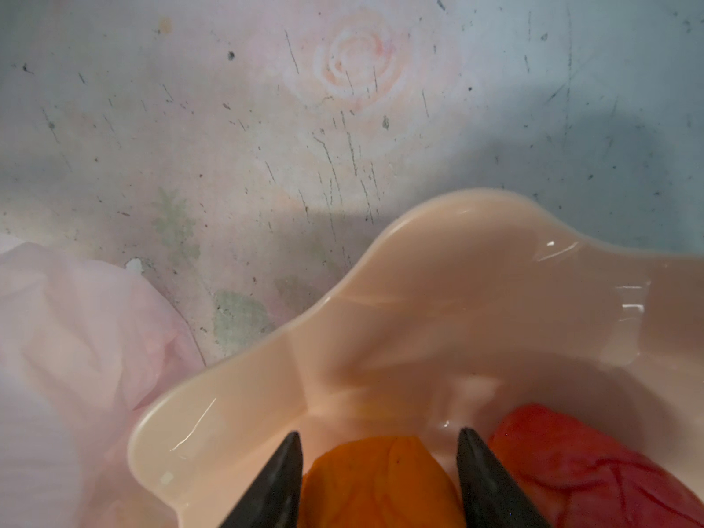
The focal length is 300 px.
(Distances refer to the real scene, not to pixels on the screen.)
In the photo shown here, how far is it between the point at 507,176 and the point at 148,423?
0.492ft

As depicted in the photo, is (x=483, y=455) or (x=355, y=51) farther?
(x=355, y=51)

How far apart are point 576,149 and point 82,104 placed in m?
0.230

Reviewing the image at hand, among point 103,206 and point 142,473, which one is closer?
point 142,473

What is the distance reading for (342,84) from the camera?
0.135 meters

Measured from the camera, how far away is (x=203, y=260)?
0.505 ft

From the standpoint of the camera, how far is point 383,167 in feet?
0.443

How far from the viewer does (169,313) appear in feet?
0.521

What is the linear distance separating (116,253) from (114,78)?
0.078m

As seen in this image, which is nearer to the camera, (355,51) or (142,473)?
(142,473)

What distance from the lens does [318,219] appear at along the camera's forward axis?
0.142 meters

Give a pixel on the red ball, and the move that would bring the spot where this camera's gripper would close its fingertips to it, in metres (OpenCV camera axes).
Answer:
[588,471], offset (0.061, 0.003, -0.014)

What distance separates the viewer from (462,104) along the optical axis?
12.7 centimetres

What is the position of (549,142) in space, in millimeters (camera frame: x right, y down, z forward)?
(85, -49, 122)

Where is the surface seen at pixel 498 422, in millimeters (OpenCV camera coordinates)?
(62, 63, 119)

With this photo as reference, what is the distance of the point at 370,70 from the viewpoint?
0.435 feet

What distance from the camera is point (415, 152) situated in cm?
13.2

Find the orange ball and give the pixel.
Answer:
[382,484]
